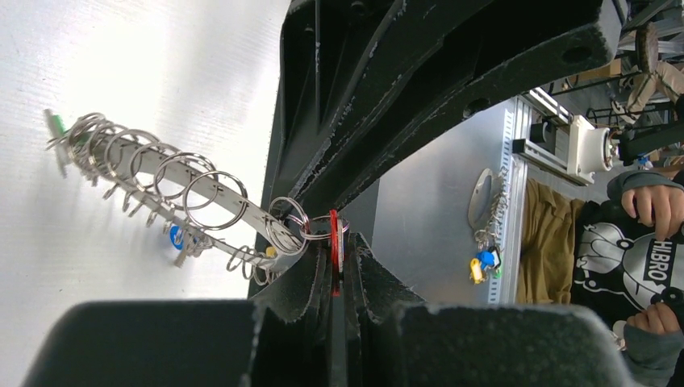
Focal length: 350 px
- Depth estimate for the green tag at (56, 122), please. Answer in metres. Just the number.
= 0.251
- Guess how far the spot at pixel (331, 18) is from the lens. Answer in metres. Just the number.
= 0.130
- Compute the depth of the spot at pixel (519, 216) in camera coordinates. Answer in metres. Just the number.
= 0.749
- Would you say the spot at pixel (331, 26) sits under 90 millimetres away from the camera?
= nope
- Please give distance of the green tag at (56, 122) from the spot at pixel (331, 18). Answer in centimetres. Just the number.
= 23.8
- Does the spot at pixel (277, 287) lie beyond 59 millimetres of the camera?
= yep
